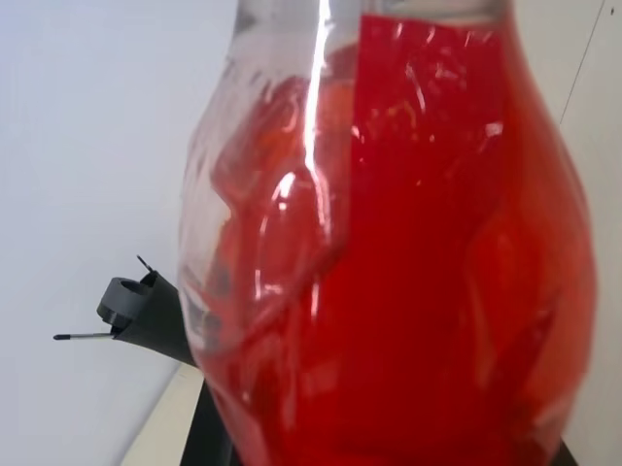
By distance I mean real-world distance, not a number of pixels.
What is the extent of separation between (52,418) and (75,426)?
0.027 metres

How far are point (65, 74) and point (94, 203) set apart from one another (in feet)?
0.478

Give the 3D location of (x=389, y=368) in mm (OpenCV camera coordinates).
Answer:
(18, 31, 89)

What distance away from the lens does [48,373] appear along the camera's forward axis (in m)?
0.430

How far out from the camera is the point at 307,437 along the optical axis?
0.076 m

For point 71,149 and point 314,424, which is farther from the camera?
point 71,149

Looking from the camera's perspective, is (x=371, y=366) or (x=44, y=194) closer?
(x=371, y=366)

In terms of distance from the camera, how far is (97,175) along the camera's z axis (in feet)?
1.458

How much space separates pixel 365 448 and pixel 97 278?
0.461 m

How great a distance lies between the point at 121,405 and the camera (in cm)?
47.8

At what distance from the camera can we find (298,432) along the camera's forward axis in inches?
3.16

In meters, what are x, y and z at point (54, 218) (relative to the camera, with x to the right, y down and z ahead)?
(-0.286, -0.018, 0.423)

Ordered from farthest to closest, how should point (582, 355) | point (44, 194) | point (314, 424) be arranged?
point (44, 194), point (582, 355), point (314, 424)

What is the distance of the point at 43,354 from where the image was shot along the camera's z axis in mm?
426

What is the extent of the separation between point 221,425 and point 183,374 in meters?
0.481

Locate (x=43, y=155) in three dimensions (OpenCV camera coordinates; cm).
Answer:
(-29.3, -8.6, 41.3)

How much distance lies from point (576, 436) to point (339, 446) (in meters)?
0.179

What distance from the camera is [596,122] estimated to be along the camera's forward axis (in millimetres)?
276

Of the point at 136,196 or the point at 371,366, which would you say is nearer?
the point at 371,366

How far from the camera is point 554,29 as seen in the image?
0.371m

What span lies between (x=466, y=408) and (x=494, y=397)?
0.012m

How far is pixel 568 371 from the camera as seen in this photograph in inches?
5.83

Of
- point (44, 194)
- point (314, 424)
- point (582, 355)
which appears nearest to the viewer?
point (314, 424)
